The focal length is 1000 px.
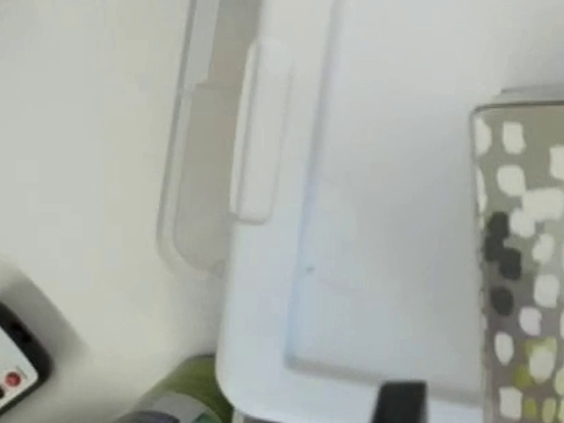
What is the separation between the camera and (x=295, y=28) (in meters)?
0.339

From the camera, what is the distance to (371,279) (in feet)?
1.075

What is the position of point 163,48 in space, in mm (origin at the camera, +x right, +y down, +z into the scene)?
(-51, -73, 492)

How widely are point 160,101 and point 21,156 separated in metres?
0.074

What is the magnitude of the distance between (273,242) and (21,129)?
214 millimetres

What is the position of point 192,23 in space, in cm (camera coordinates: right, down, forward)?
(-3.8, -8.4, 48.6)

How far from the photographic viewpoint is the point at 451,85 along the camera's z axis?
32.4 centimetres

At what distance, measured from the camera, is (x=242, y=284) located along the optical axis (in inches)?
13.41

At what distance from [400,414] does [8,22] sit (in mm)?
409

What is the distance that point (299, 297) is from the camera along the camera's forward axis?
0.334 m

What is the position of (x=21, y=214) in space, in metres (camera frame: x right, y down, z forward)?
(-0.121, 0.003, 0.522)

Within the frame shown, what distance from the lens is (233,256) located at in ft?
1.132

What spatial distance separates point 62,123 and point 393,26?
22.5 centimetres

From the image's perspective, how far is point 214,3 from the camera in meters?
0.482

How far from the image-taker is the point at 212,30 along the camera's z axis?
484 mm

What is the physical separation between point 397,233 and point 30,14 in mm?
250

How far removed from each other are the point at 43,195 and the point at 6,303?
0.192 feet

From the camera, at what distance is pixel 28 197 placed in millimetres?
520
